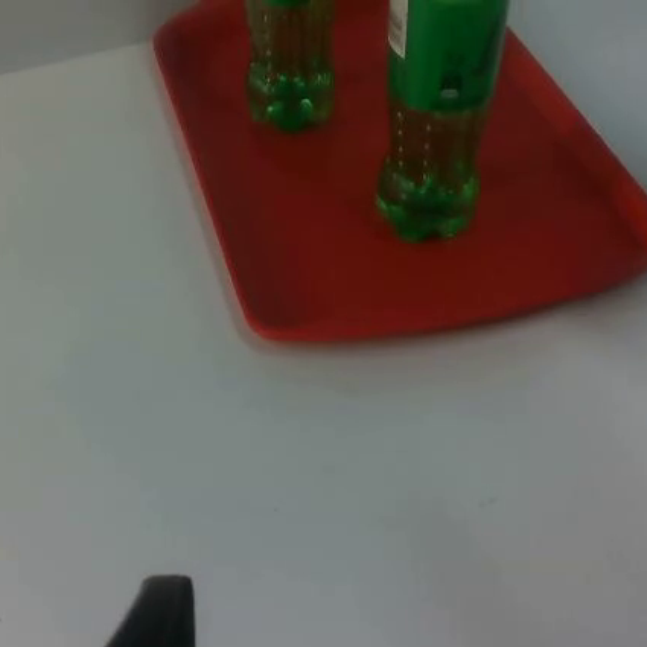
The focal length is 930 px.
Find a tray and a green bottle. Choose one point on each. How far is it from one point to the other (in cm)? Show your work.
Tray: pixel (567, 227), depth ≈ 57.1 cm
Green bottle: pixel (445, 41), depth ≈ 46.5 cm
Gap in the image plane ≈ 12.4 cm
Depth gap = 57.1 - 46.5 = 10.6 cm
Distance = sqrt(gap in the image plane^2 + depth gap^2) = sqrt(12.4^2 + 10.6^2) = 16.3 cm
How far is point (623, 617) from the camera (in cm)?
41.4
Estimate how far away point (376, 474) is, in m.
0.470
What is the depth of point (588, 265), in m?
0.549
